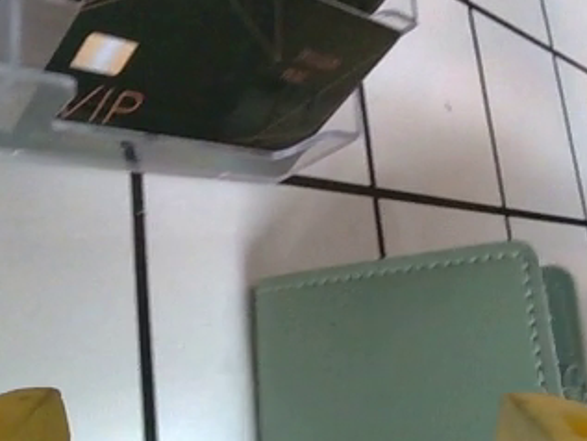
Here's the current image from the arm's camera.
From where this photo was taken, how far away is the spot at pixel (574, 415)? approximately 8.6cm
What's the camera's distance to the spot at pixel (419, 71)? approximately 29.2cm
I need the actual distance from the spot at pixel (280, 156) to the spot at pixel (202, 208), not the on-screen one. approximately 2.4cm
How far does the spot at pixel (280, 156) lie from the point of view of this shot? approximately 19.2cm
